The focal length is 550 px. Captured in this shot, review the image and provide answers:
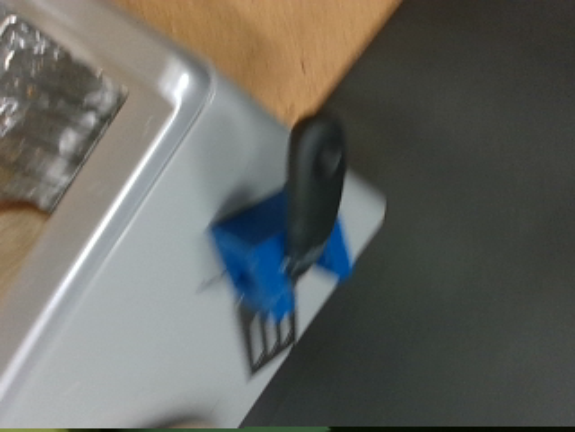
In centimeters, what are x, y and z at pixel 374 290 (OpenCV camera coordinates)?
(7.5, 7.3, 52.3)

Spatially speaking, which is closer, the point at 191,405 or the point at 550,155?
the point at 191,405

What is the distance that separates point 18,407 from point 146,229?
9.7cm

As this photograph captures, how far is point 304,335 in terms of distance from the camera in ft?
1.779

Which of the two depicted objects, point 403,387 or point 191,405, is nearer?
point 191,405

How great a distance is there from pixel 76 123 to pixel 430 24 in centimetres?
39.1

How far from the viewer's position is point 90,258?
0.754 ft

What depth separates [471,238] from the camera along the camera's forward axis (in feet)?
1.625

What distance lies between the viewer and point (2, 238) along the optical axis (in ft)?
1.003

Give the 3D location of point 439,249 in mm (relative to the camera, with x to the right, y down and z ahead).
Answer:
(132, 33, 506)

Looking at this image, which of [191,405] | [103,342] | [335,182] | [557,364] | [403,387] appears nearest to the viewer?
[335,182]

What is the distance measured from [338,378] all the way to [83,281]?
1.092ft

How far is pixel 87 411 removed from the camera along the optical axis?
271mm

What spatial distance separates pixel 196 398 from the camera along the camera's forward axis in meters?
0.329

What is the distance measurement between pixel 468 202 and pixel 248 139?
12.41 inches

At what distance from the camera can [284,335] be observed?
0.359m

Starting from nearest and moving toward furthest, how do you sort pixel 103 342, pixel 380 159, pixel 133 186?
pixel 133 186
pixel 103 342
pixel 380 159

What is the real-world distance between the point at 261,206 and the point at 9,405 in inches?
5.56

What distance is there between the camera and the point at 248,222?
25.7 centimetres

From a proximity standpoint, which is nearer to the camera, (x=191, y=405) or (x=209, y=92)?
(x=209, y=92)

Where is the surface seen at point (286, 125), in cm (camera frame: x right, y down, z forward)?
(-0.5, -4.4, 27.2)

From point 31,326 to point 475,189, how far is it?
0.397 meters

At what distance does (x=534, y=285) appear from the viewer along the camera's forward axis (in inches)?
18.06
